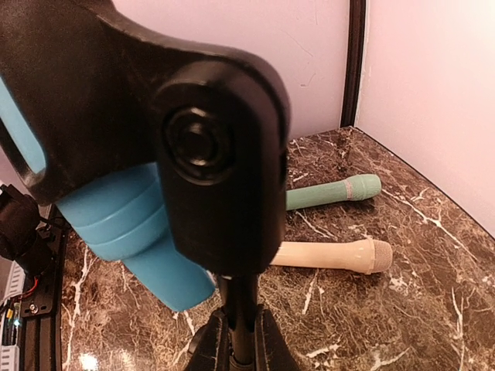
[request] Should someone push the green microphone at (361, 187) rightward, as the camera sees it, to bring it within the gripper's reach?
[reply] No
[request] If a right-to-left scan line sweeps across the photo, does it pass the gripper after or before the green microphone at (361, 187)?
[reply] After
[request] In a sideways sweep starting at the far left edge of the camera view, does the gripper line up with the beige microphone at (368, 255) before or after its current spot?
[reply] After
